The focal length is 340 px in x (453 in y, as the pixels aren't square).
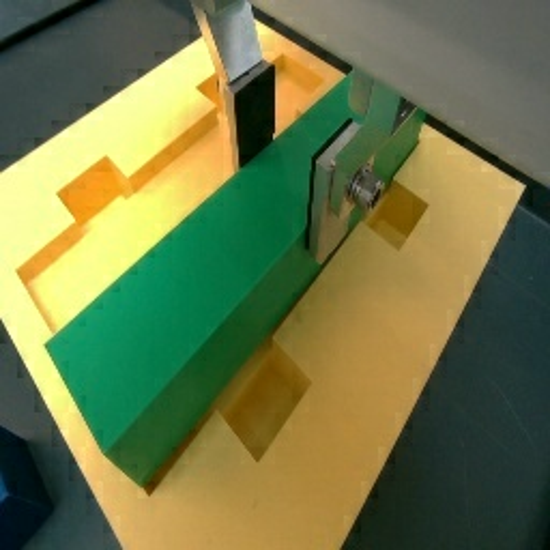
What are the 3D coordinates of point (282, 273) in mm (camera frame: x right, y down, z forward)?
(5, 0, 130)

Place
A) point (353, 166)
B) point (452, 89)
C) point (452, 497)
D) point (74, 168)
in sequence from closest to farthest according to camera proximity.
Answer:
point (452, 89), point (353, 166), point (452, 497), point (74, 168)

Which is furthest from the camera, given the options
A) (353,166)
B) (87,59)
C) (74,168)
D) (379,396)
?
(87,59)

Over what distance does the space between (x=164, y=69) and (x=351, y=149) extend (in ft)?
0.607

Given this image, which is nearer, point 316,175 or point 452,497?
point 316,175

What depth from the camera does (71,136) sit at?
207 millimetres

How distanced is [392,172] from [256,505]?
5.70 inches

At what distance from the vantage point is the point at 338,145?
10.8 cm

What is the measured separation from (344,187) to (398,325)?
0.213ft

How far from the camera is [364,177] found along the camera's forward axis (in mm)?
108

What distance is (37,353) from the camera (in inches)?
5.72

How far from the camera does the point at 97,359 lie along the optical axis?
0.341 ft

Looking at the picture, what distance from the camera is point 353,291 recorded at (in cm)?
15.7

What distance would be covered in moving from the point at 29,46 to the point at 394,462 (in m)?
0.452

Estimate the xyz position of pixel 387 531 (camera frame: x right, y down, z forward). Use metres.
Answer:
(0.058, 0.095, 0.163)

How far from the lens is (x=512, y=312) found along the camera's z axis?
0.214 m

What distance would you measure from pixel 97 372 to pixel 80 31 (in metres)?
0.383

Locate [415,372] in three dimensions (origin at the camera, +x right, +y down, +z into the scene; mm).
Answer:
(62, 31, 140)

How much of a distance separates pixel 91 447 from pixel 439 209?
0.185m

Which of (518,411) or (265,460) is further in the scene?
(518,411)

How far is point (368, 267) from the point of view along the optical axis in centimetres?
16.3

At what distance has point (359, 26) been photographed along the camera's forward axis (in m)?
0.063

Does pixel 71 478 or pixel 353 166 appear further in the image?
pixel 71 478
